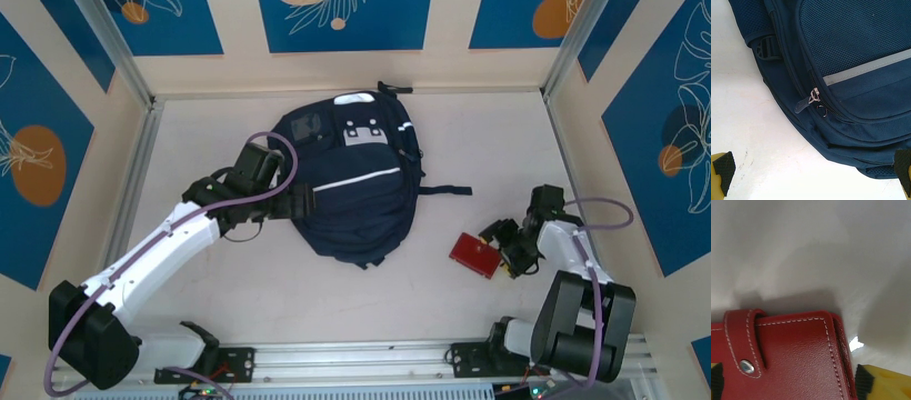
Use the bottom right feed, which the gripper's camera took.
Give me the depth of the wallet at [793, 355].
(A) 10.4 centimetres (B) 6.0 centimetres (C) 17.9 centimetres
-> A
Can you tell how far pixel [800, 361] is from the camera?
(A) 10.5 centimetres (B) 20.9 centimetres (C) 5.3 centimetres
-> A
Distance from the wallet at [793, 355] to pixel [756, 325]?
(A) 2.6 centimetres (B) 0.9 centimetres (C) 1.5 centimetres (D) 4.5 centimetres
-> A
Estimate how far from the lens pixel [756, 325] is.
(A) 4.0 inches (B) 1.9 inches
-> A
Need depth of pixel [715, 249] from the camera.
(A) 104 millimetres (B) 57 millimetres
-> A
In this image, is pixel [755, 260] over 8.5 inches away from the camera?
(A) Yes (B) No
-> B
